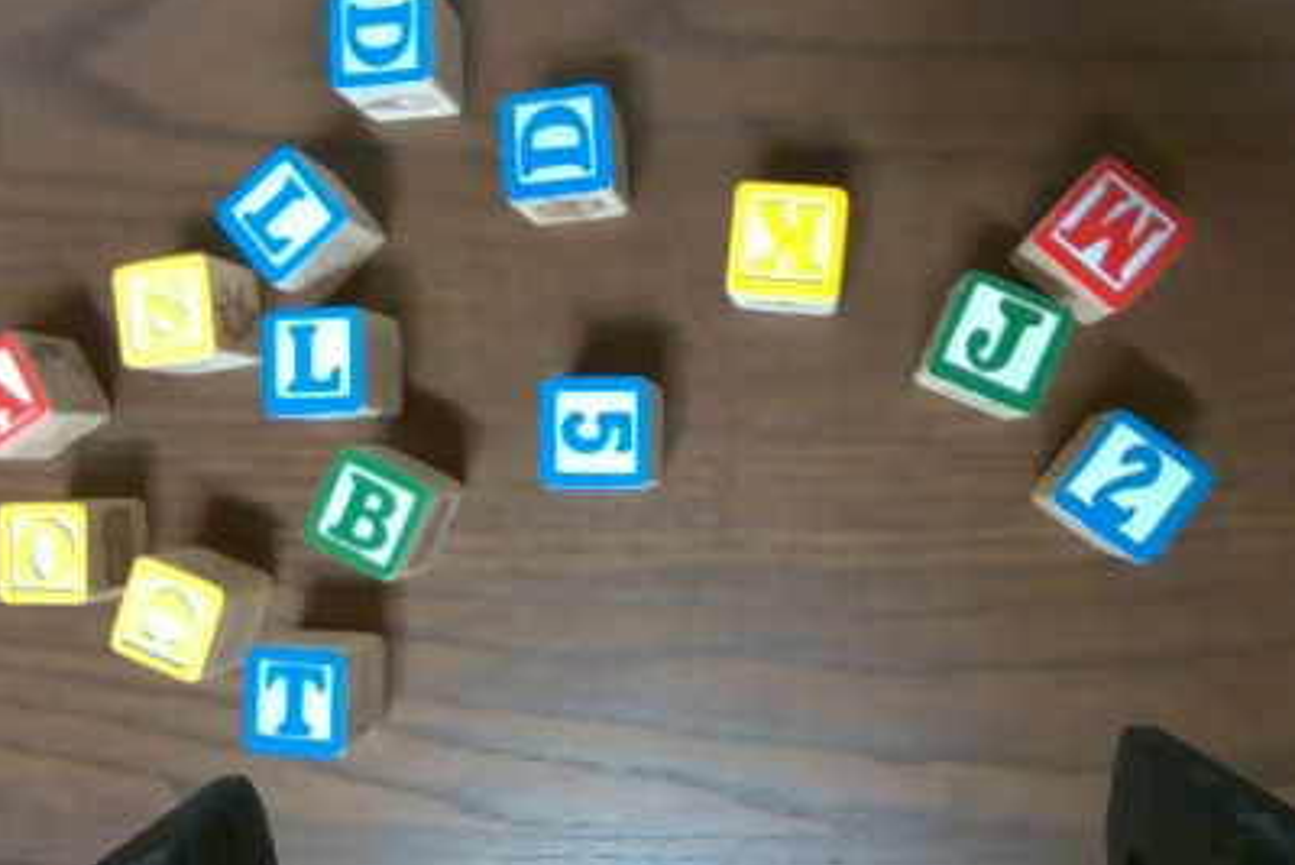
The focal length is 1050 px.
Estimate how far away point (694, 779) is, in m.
0.313
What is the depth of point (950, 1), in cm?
30.3
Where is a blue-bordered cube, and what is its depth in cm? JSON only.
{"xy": [396, 43], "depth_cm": 29.5}
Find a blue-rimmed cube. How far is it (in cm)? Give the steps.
Position in the image: (1125, 490)
Endpoints: (1067, 444), (1179, 527)
Size in pixels = √((1179 - 1067)² + (527 - 444)²) = 139 px
Physical size ≈ 3.4 cm
Distance from the camera = focal length · physical size / size in pixels = 1050 · 3.4 / 139 = 25.7 cm
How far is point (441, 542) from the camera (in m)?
0.322
